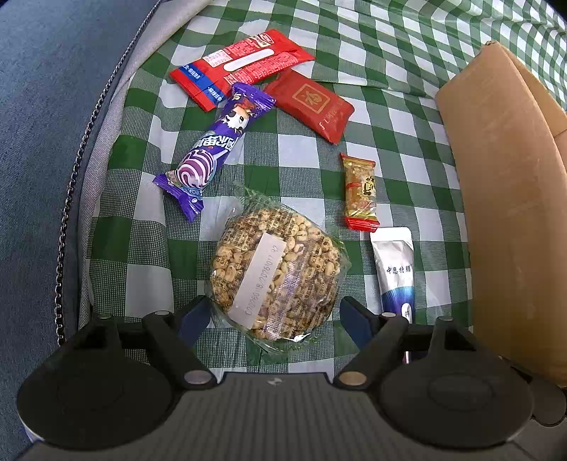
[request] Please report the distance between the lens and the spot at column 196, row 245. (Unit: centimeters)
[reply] 17.2 centimeters
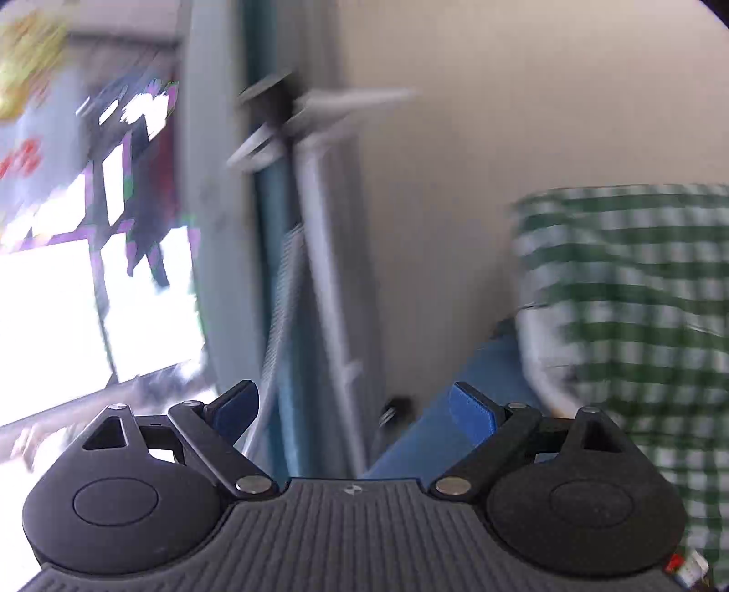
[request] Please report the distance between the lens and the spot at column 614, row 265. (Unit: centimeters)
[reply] 37.4 centimeters
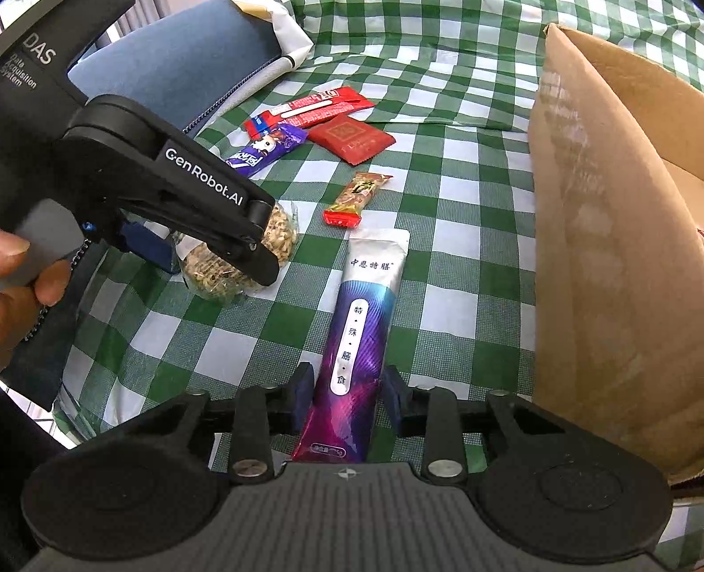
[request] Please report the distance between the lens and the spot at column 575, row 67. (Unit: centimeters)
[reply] 12.8 centimeters
